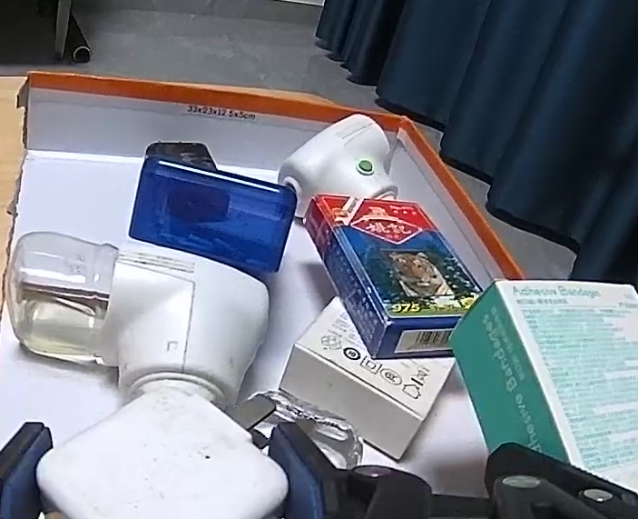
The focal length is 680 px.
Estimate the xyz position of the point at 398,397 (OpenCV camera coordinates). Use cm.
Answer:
(3.1, 5.1, 25.3)

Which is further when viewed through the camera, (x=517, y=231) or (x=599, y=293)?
(x=517, y=231)

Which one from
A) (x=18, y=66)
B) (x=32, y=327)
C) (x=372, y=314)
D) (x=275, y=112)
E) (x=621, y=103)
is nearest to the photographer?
(x=32, y=327)

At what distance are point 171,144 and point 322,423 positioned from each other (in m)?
0.197

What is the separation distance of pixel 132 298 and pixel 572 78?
3.751 feet

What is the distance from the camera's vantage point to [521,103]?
4.354 feet

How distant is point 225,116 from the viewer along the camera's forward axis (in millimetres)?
385

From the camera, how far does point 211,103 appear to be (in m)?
0.378

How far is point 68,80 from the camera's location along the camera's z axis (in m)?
0.347

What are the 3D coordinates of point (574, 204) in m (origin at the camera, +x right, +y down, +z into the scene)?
(0.520, -0.112, 1.298)

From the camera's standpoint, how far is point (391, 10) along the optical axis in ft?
5.283

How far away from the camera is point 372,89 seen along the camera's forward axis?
1.710 meters

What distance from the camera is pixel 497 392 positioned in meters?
0.194

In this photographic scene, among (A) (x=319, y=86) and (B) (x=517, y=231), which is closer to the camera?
(B) (x=517, y=231)

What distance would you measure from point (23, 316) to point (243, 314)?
8.7 centimetres

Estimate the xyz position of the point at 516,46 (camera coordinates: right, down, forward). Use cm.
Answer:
(42.3, -43.0, 131.2)

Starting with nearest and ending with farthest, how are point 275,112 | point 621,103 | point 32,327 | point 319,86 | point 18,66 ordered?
point 32,327 < point 275,112 < point 621,103 < point 18,66 < point 319,86

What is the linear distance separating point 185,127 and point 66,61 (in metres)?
1.141

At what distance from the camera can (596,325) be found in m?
0.204

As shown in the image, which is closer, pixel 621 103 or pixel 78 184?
pixel 78 184

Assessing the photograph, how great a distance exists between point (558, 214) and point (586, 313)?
3.904ft

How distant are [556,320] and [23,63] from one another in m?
1.378

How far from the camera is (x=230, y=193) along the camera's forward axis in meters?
0.250
